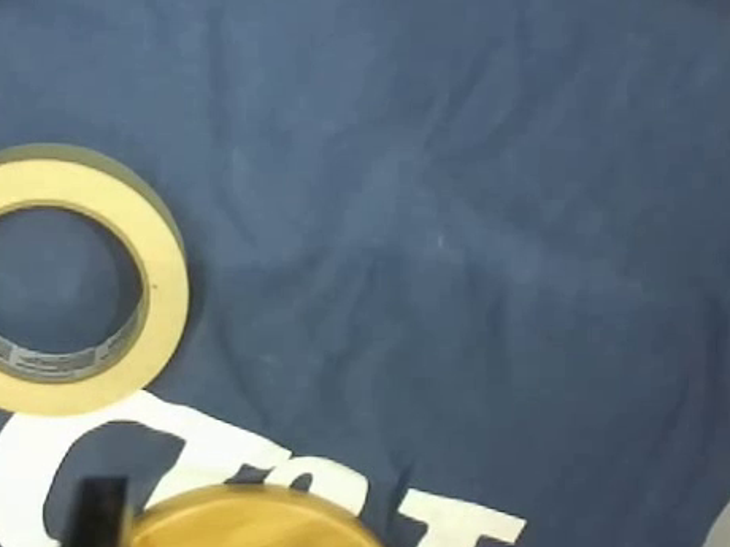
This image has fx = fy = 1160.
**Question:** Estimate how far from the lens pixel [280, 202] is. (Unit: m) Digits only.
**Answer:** 0.48

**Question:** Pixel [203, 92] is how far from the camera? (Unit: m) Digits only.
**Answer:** 0.47

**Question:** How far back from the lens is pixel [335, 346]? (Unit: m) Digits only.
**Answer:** 0.51

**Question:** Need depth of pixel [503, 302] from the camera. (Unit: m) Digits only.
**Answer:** 0.51

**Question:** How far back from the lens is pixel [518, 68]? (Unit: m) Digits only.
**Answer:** 0.48

